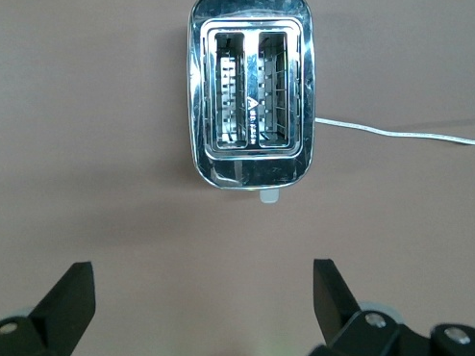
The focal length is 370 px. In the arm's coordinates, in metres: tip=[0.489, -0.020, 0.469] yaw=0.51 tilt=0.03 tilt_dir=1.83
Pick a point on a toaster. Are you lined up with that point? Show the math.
Toaster: at (249, 99)
Where the gripper would land: (215, 159)
Error right in the image ≈ 0.043 m
Error up in the image ≈ 0.072 m
Image right, in the arm's axes = (cos(yaw), sin(yaw)) = (cos(0.51), sin(0.51)) = (0.873, 0.488)
Image up, in the arm's axes = (-sin(yaw), cos(yaw)) = (-0.488, 0.873)
Move = error right · image right + error up · image up = 0.043 · (0.873, 0.488) + 0.072 · (-0.488, 0.873) = (0.002, 0.084) m
Goal = tip + move = (0.489, -0.020) + (0.002, 0.084) = (0.491, 0.064) m
Length of the move = √(0.002² + 0.084²) = 0.084 m
Lined up (within 0.02 m)? 0.084 ≥ 0.02, so no
